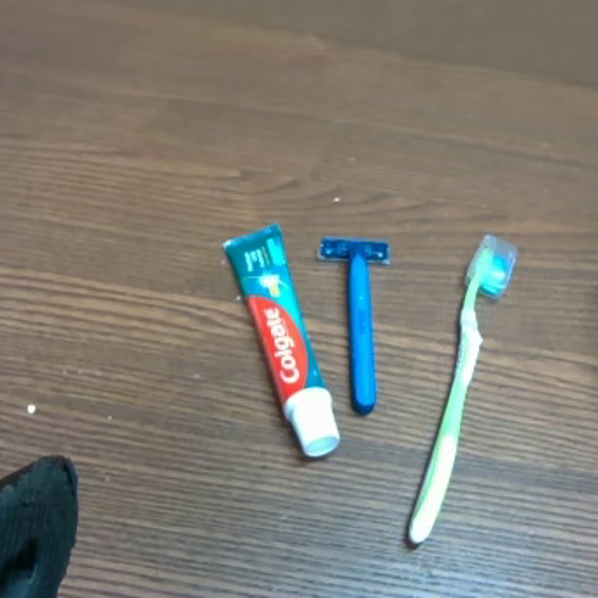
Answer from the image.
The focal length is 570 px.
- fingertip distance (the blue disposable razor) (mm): 196
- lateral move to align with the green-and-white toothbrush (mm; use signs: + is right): 45
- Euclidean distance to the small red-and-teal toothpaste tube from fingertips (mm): 172
